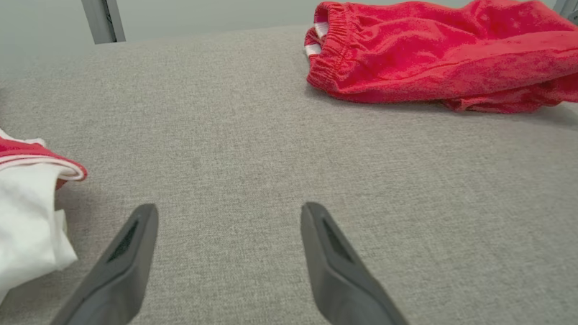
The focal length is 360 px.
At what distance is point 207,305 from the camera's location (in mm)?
148

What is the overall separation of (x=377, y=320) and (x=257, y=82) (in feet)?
0.78

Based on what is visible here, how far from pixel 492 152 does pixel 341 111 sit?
0.09 meters

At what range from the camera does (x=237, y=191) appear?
0.20 metres

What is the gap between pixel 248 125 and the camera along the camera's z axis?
0.789ft

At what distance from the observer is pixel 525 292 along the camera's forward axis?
0.17m

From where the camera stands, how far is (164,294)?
149 mm

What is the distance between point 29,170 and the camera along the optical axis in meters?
0.13

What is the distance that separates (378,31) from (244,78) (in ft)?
0.35

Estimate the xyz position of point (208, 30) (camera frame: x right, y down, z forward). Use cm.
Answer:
(-16.0, -26.4, 68.3)

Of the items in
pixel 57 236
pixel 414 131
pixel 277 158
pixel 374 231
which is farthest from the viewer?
pixel 414 131

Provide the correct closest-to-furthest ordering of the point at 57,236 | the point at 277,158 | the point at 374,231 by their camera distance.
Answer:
the point at 57,236 → the point at 374,231 → the point at 277,158

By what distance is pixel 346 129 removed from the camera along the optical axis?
24.5 centimetres

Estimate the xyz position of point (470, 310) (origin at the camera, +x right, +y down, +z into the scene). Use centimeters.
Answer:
(7.3, 6.1, 16.0)

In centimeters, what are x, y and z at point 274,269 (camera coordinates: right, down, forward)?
(-0.7, 4.9, 16.3)

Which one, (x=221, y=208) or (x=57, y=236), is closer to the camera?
(x=57, y=236)

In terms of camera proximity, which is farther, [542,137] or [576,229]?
[542,137]

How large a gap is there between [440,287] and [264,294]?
7.5 cm

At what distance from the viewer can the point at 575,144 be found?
0.842 ft

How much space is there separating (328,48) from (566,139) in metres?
0.17

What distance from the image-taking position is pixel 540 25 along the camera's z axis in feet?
0.94

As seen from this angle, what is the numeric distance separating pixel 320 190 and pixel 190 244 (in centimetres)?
7.6

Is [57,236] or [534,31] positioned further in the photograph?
[534,31]
